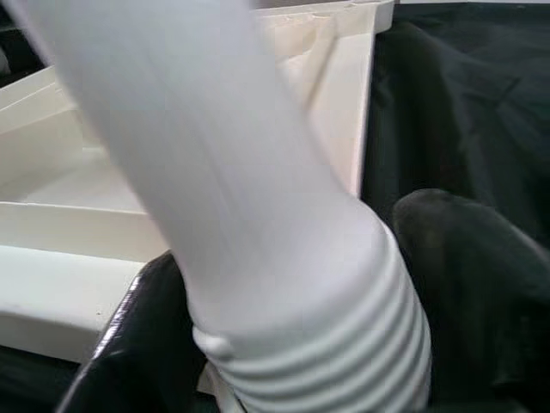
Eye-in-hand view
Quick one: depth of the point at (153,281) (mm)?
68 mm.
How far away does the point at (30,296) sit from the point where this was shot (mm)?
119 mm.
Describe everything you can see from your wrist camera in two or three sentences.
A smooth white tube, slightly blurred, runs diagonally down from the top left and ends in a wider section with rounded ridges, sitting between two black gripper fingers. Behind it is a larger off-white plastic piece with raised ribs and recessed sections. Black, wrinkled sheeting covers the surface around it.
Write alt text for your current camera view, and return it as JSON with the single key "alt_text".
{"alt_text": "Close-up of a white tube with a ridged end between black gripper fingers, with a ribbed off-white plastic piece on black sheeting behind it."}
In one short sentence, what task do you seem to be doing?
I seem to be handling a white leg while putting together or taking apart a plastic table.
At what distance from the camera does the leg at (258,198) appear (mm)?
58 mm.
